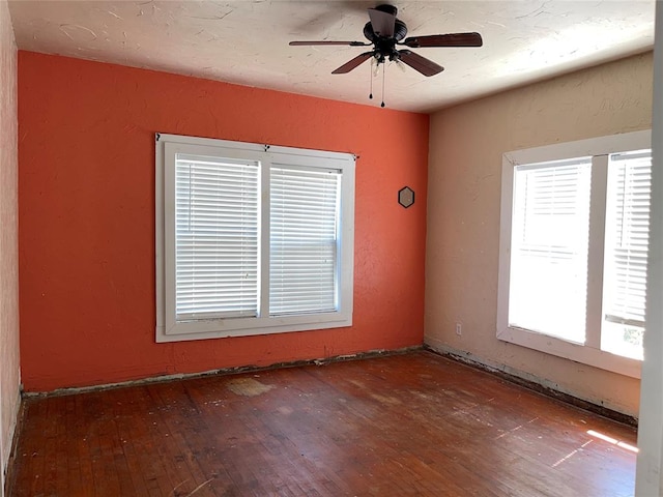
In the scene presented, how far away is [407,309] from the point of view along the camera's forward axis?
505 cm

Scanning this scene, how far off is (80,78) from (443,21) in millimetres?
2733

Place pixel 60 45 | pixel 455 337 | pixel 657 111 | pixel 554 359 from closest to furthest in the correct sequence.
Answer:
pixel 657 111 < pixel 60 45 < pixel 554 359 < pixel 455 337

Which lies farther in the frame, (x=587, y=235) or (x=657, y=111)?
(x=587, y=235)

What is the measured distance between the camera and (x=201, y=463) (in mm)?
2551

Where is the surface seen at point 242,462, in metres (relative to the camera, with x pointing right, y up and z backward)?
(-0.51, -1.23, -2.58)

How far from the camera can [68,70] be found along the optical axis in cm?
343

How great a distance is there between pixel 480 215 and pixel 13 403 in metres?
4.07

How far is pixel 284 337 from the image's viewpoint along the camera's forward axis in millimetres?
4367

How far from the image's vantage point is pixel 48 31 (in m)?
2.95

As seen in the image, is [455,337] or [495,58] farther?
[455,337]

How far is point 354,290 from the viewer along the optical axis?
4719 millimetres

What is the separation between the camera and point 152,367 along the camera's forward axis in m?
3.81

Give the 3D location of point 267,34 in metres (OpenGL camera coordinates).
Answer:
(-0.42, 1.41, -2.95)

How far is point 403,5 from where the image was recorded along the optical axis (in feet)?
8.31

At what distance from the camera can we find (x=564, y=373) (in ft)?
12.0

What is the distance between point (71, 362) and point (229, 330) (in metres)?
1.25

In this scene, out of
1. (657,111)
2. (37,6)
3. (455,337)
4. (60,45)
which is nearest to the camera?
(657,111)

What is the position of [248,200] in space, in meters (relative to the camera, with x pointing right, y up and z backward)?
(-0.77, 0.44, -4.11)

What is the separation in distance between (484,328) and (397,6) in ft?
10.0

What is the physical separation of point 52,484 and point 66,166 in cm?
224

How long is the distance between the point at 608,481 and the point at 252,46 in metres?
3.49

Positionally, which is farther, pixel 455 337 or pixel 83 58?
pixel 455 337
